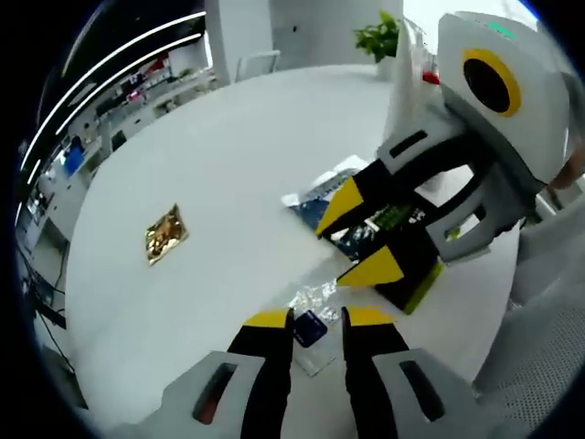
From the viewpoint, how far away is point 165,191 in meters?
0.231

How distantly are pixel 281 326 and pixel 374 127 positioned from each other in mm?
339

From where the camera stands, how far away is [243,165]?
24.8cm

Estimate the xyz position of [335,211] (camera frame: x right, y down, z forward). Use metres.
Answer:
(0.016, -0.009, 0.131)

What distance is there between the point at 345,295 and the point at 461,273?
4.59 inches

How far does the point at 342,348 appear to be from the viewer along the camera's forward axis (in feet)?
0.380

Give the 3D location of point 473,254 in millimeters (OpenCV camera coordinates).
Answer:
(82, 15, 72)

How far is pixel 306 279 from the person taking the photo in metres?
0.150

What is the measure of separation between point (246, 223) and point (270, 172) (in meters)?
0.081

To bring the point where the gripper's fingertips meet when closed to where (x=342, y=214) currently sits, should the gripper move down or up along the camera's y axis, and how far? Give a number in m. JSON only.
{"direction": "up", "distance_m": 0.057}

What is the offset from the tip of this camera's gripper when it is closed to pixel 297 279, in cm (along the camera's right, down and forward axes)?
(-0.9, -0.7, 2.6)

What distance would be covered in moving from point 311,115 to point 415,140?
30.3 centimetres

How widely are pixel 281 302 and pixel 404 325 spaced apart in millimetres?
97

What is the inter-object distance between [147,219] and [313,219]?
23.3 centimetres

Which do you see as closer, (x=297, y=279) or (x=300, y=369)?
(x=300, y=369)

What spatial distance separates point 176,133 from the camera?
379mm

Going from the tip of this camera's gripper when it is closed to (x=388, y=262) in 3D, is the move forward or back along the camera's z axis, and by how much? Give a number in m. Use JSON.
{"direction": "back", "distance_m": 0.024}

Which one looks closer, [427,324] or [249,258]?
[427,324]

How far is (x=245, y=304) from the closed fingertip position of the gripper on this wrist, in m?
0.053

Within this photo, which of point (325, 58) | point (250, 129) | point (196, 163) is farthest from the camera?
point (325, 58)

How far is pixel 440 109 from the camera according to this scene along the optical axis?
0.083 meters

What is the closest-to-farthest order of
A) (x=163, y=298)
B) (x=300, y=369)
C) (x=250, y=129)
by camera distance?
(x=300, y=369), (x=163, y=298), (x=250, y=129)

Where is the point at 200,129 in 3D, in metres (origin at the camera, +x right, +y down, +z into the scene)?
(-0.263, -0.226, 0.363)

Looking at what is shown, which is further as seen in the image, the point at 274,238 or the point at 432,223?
the point at 274,238

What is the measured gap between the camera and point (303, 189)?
21.0 cm

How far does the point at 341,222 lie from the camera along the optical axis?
0.426 ft

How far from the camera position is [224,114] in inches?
15.96
